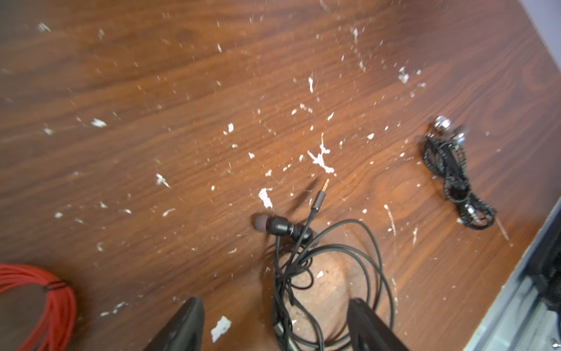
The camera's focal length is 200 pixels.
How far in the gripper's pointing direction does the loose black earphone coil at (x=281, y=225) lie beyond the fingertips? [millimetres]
43 millimeters
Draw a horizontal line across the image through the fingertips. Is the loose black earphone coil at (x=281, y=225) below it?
No
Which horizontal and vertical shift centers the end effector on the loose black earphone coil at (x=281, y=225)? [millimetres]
Right: 0 millimeters / up: 10 millimeters
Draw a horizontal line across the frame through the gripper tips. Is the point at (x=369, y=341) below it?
Yes
